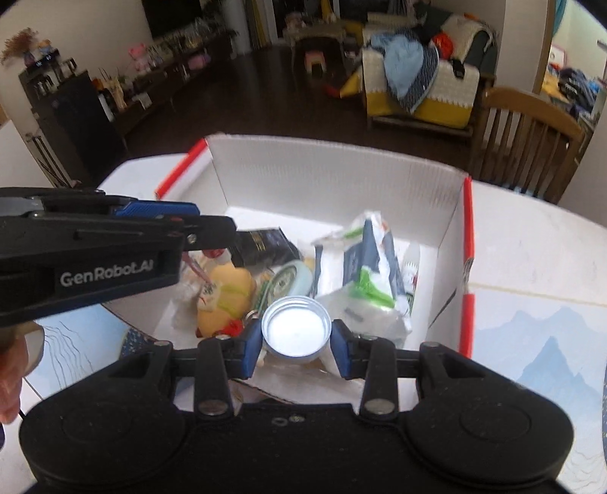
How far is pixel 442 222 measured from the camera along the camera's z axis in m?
0.26

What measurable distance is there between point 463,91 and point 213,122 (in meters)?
1.86

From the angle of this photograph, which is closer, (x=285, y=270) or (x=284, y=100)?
(x=285, y=270)

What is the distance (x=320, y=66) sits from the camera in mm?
2583

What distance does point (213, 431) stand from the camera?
48 millimetres

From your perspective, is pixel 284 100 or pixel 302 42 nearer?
pixel 284 100

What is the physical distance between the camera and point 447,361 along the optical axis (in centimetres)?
8.0

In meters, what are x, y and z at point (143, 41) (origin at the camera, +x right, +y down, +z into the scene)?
(-1.701, -2.381, 2.035)

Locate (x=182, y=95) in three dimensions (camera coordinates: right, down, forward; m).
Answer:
(-1.314, -1.858, 2.605)

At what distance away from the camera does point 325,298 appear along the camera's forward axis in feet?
0.62

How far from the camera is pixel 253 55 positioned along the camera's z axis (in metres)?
3.24

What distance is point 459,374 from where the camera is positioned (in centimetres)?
7.4

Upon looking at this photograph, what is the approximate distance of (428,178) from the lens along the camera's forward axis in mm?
231

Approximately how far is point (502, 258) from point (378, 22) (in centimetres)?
426.7

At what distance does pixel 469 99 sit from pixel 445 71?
0.23m

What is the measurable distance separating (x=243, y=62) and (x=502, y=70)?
315.6 cm

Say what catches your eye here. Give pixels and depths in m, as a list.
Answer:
- yellow plush toy (228, 293): 0.240 m
- round tin (292, 277): 0.236 m
- round metal lid (296, 331): 0.145 m
- dark packet (266, 243): 0.279 m
- white-and-green packet (372, 274): 0.182 m

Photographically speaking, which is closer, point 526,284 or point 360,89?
point 526,284
